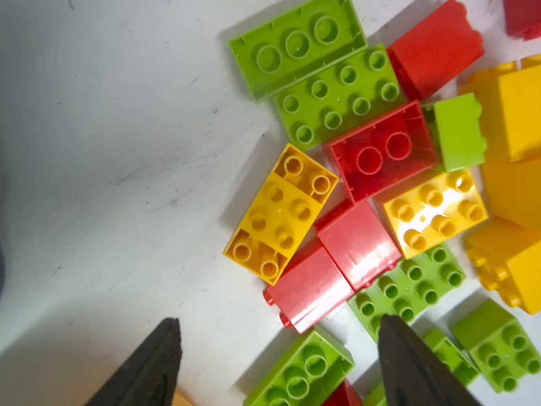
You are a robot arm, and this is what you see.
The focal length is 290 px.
Question: Vertical misalignment, gripper frame, to the lime green oblong brick seen at x=296, y=380: how much and which way?
1: 95 mm down
2: 95 mm up
Answer: 1

Question: How much do the fingers need to go left or right to get in line with the lime green oblong brick seen at x=296, y=380? A rough figure will do.
Answer: 9 mm to the right

Question: What is the forward (approach-axis) distance from the jaw tips to the lime green oblong brick seen at x=296, y=380?
1: 41 mm
2: 164 mm
3: 328 mm
4: 82 mm
Answer: 1

Question: How far are the fingers' ends from the yellow oblong brick seen at x=280, y=209?
1: 38 mm
2: 64 mm
3: 108 mm
4: 181 mm
Answer: 2

